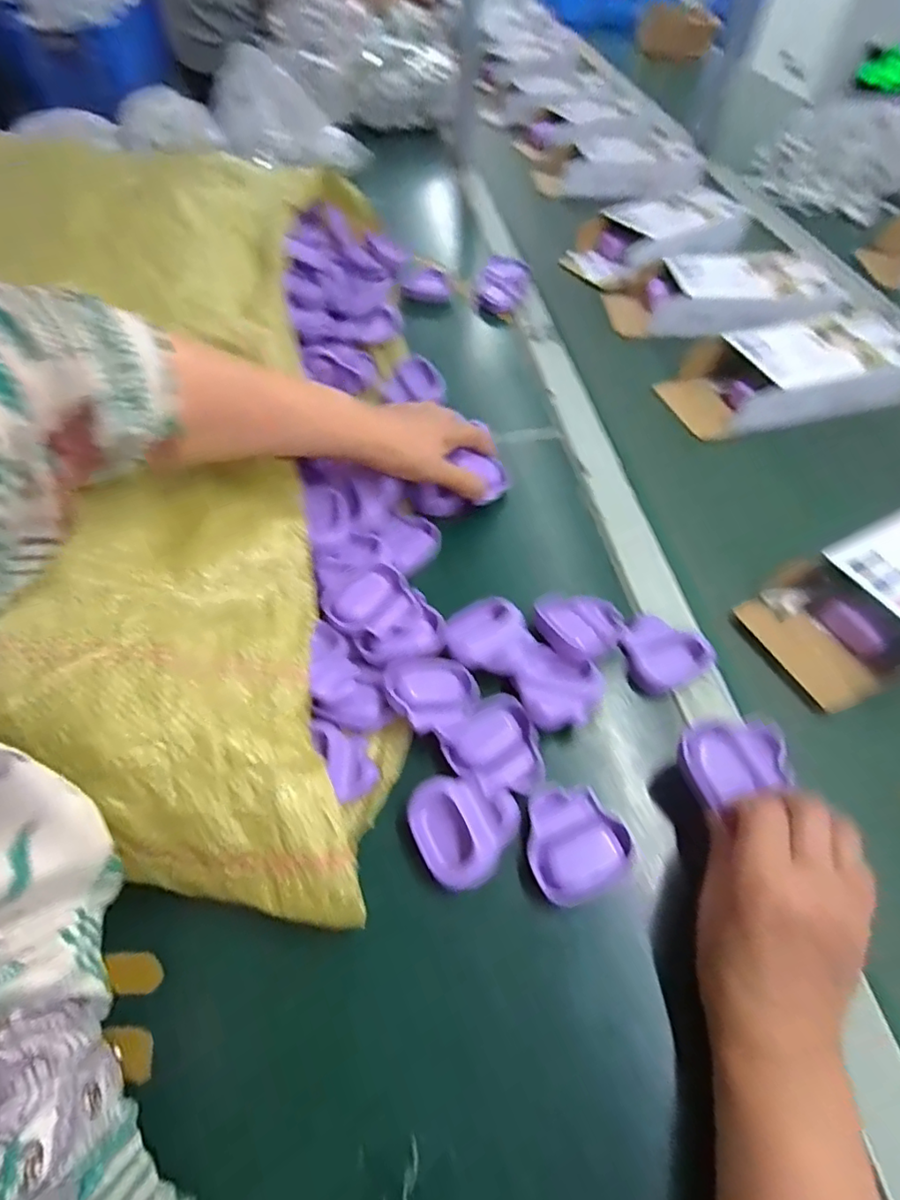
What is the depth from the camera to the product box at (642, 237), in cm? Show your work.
Edges: (560, 265), (738, 205)
Physical size across the line of sight ~ 25.6 cm
Size in pixels = sqrt((738 - 560)**2 + (265 - 205)**2) = 188 px
Focal length ~ 570 px
Distance = focal length * physical size / size in pixels = 570 * 25.6 / 188 = 77.6 cm
